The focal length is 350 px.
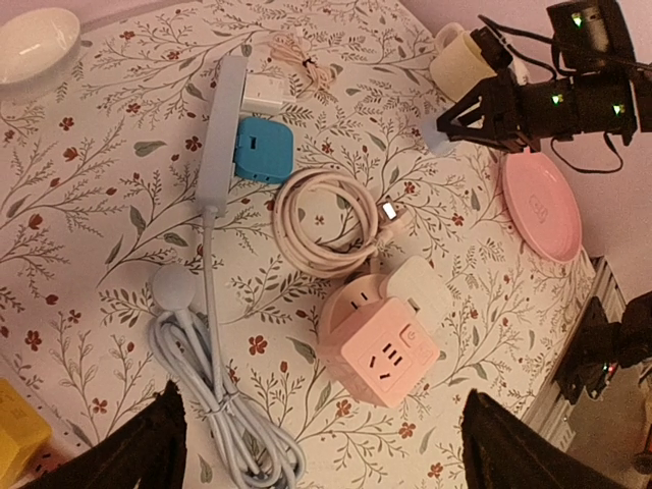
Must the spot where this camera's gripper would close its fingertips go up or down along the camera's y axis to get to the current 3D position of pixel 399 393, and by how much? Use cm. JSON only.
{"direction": "down", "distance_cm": 5.3}

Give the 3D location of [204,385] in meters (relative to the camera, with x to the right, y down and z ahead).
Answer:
(-0.087, 0.106, 0.229)

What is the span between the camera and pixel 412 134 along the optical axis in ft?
1.401

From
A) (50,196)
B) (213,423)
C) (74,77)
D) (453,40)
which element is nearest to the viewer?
(213,423)

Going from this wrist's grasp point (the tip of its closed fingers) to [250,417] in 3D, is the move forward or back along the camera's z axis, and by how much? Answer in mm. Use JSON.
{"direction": "forward", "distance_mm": 144}

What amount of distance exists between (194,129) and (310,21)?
0.864 feet

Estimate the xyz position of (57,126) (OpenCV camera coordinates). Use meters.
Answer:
(-0.271, -0.116, 0.270)

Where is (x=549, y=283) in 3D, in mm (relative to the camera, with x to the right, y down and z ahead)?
(338, 65, 441)

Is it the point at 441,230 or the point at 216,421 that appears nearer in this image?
the point at 216,421

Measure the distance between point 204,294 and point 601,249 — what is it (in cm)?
70.3

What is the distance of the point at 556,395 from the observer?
0.381 meters

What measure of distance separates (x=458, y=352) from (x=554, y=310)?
0.693ft

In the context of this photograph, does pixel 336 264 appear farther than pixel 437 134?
No

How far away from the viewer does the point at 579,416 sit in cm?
38.4

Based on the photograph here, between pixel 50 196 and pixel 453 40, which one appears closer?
pixel 50 196

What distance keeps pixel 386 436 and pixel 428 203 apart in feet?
0.857

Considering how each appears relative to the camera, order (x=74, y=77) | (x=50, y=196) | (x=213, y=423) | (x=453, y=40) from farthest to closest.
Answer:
(x=453, y=40) → (x=74, y=77) → (x=50, y=196) → (x=213, y=423)

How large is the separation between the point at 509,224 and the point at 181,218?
16.42 inches

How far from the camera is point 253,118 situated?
1.071ft

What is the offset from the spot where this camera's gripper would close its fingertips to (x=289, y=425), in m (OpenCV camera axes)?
(-0.029, 0.106, 0.172)

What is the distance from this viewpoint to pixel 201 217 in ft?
0.978

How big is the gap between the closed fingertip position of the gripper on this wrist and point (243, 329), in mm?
200

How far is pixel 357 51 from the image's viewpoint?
0.450 m

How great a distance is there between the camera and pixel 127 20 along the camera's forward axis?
337 mm

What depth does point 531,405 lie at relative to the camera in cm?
36.0

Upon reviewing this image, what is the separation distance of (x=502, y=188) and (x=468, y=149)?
79mm

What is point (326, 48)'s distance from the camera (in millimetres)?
430
